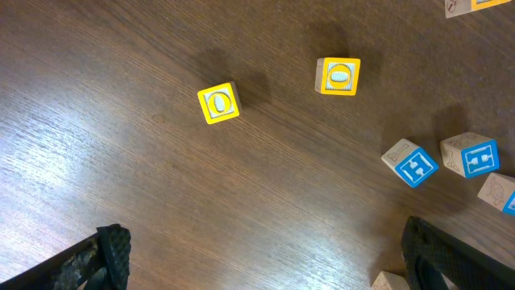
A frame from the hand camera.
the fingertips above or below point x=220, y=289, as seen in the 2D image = Above
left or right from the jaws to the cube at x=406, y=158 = Right
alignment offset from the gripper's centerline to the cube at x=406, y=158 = 0.137 meters right, 0.043 meters down
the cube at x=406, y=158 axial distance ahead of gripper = 0.139 meters
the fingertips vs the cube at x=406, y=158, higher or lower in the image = Lower
